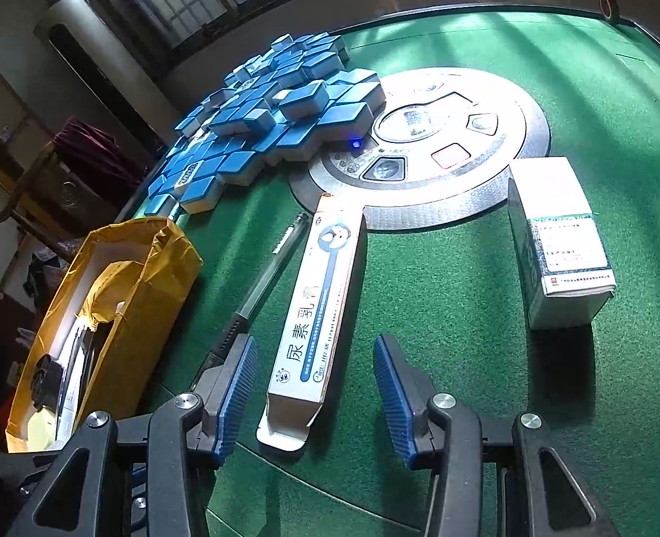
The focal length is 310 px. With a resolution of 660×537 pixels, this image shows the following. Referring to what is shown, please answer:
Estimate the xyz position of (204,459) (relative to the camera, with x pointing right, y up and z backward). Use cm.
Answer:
(-3.1, -4.9, -6.3)

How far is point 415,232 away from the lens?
0.581ft

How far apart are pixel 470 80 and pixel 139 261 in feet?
1.266

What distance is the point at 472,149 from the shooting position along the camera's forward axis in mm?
191

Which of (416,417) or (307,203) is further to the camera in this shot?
(307,203)

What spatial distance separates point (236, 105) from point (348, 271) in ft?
0.981

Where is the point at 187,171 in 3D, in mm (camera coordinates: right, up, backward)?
(-172, 117, -332)

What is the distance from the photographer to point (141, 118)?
4.362ft

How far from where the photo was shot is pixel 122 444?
59 millimetres

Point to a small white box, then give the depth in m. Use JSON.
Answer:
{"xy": [561, 236], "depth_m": 0.100}

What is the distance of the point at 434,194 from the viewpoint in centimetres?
18.4

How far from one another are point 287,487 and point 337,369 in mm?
67

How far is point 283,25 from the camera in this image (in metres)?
1.066

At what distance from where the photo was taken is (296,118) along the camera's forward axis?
27.4 centimetres

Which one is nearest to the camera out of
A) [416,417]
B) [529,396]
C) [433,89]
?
[416,417]

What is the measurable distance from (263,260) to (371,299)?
90 millimetres

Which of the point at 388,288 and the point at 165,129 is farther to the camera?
the point at 165,129

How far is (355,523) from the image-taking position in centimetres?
10.2
